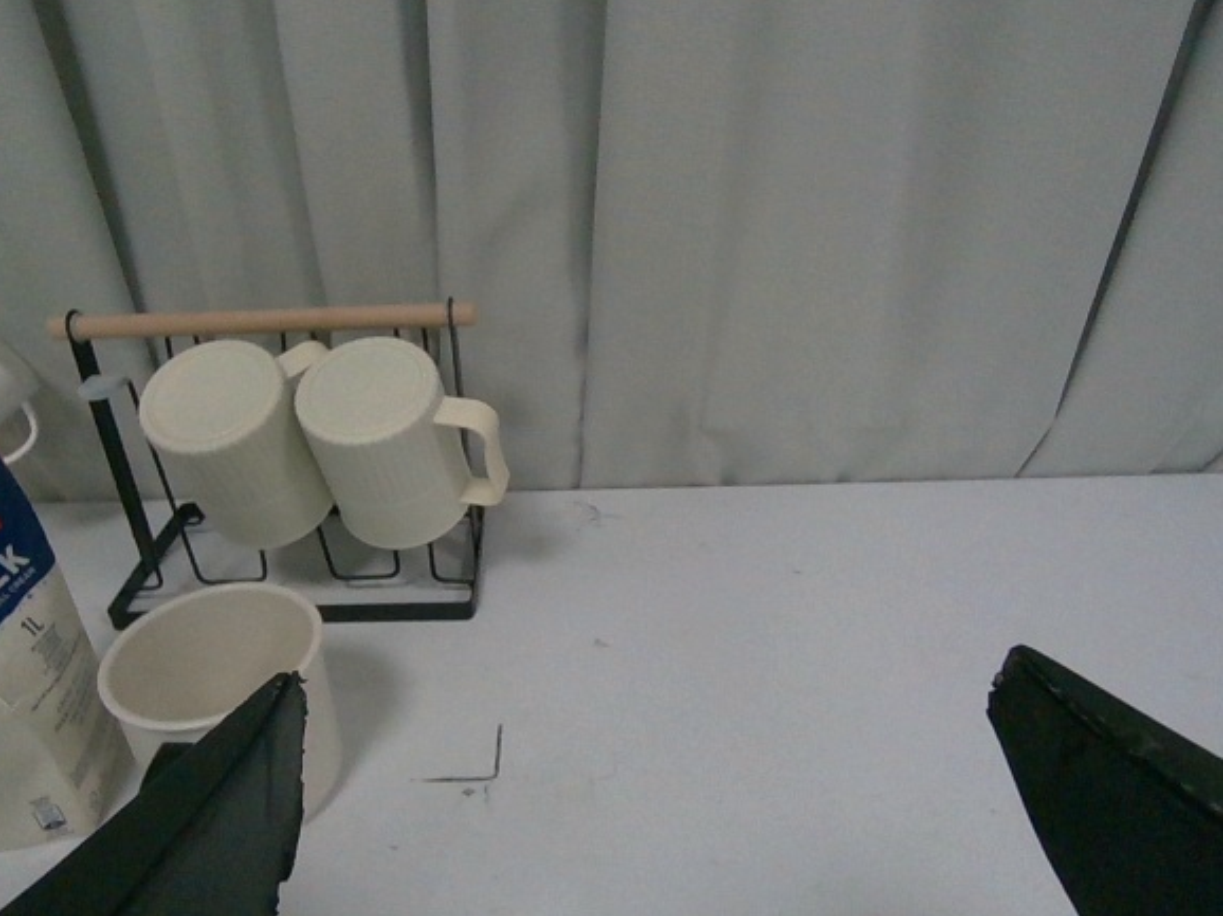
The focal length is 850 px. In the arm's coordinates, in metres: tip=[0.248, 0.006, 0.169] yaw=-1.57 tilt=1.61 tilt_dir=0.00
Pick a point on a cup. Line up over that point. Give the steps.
Cup: pixel (214, 675)
Going straight down, the gripper lands: below the image
Gap right in the image ≈ -0.180 m
Gap up in the image ≈ 0.248 m
Image right, in the arm's axes = (cos(yaw), sin(yaw)) = (cos(-1.57), sin(-1.57)) = (0.001, -1.000)
Image up, in the arm's axes = (-sin(yaw), cos(yaw)) = (1.000, 0.001)
Move = gap right × image right + gap up × image up = -0.180 × (0.001, -1.000) + 0.248 × (1.000, 0.001) = (0.248, 0.180) m
Target = tip + move = (0.248, 0.006) + (0.248, 0.180) = (0.496, 0.186) m
Distance to move = √(0.248² + 0.180²) = 0.306 m
Already lined up (within 0.02 m)? 0.306 ≥ 0.02, so no
